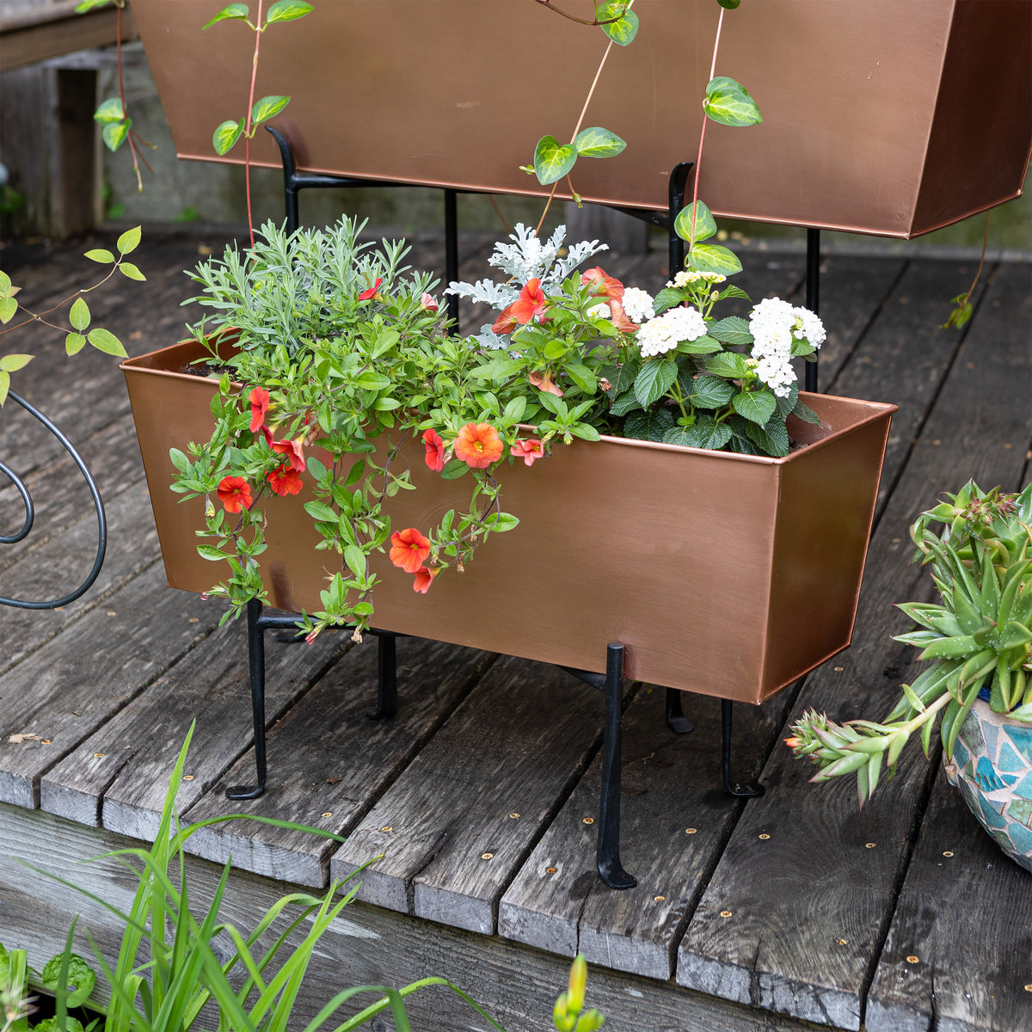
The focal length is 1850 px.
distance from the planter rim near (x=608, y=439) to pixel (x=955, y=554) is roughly 0.3 metres
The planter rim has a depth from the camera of 1.4 metres.
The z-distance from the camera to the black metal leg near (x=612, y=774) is 1.4 metres.
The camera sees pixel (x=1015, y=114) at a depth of 1.5 metres.
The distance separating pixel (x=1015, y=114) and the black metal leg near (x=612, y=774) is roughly 0.6 metres.
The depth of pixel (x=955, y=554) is 1.4 metres.
